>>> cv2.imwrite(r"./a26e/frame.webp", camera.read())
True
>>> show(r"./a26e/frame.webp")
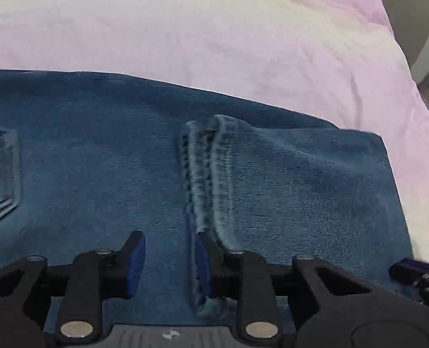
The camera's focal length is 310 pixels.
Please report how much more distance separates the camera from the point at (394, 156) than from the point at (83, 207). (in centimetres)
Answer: Roughly 22.5 centimetres.
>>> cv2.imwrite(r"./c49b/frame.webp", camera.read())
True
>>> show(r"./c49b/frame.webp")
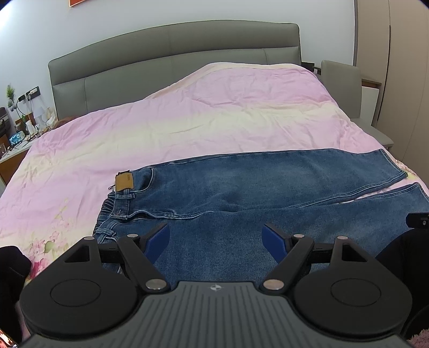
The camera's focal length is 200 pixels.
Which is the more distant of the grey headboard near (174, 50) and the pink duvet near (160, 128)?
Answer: I'd go with the grey headboard.
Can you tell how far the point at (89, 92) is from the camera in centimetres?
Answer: Somewhere near 107.9 centimetres.
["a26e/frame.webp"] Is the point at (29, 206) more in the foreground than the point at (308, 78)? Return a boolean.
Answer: true
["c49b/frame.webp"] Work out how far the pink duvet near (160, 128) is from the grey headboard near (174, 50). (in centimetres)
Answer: ~75.2 centimetres
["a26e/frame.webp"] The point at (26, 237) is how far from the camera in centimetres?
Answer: It's roughly 15.9 centimetres from the lens.
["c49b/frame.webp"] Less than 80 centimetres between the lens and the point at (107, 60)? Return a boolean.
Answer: false
